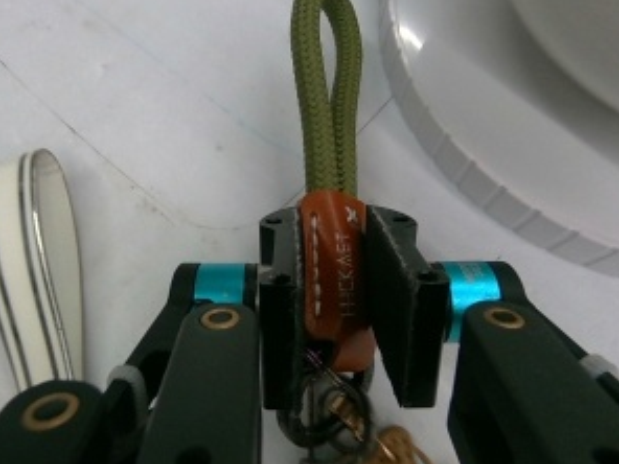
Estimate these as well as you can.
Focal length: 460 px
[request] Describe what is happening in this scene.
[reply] A black robotic gripper is holding a brown leather piece attached to a looped green cord, with a dark metal ring below it. The surface behind is white with a few thin lines drawn on it. A round white object sits at the upper right, and a cream-coloured band with dark stripes is at the left.
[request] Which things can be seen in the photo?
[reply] A gripper, a cord loop with a leather piece and a metal ring, a round white object and a striped band are in view.
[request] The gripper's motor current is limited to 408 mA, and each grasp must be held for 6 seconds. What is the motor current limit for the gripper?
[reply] The motor current limit is 408 mA.
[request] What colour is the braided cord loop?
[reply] Olive green
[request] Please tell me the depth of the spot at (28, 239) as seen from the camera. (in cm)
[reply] 11.0
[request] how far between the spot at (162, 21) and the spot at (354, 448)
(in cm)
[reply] 14.7
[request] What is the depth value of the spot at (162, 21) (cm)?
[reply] 15.5
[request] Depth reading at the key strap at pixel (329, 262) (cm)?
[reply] 9.6
